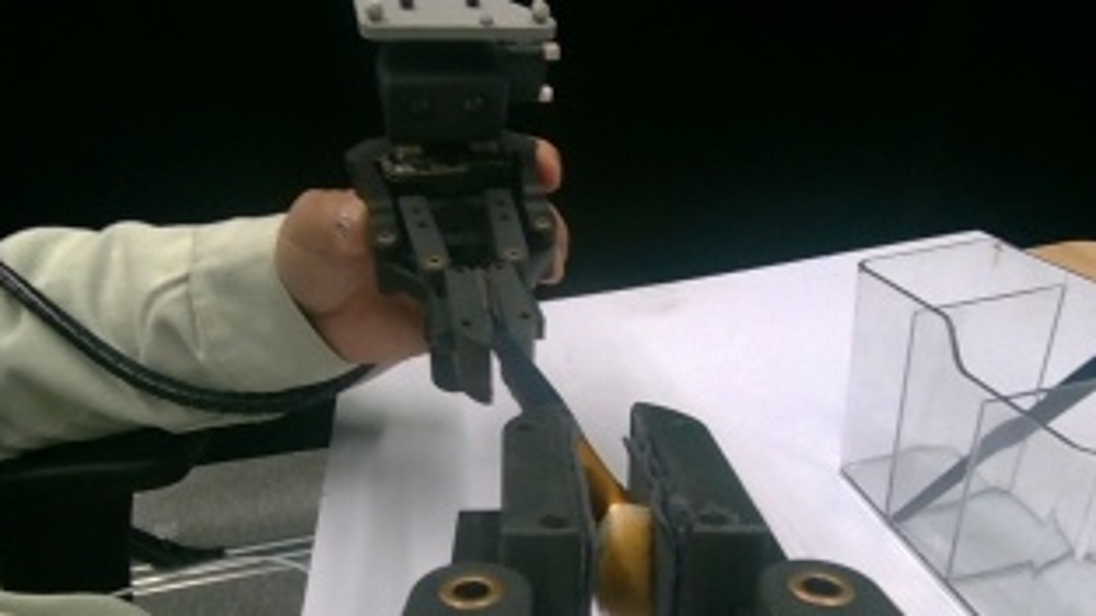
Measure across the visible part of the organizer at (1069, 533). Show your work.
True size ≈ 12.4 cm
Edge pixels: (960, 602), (1095, 283)
Size in the image = √((1095 - 960)² + (602 - 283)²) = 346 px
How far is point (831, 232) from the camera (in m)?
1.123
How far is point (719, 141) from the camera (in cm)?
104.1
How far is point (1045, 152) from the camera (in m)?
1.115
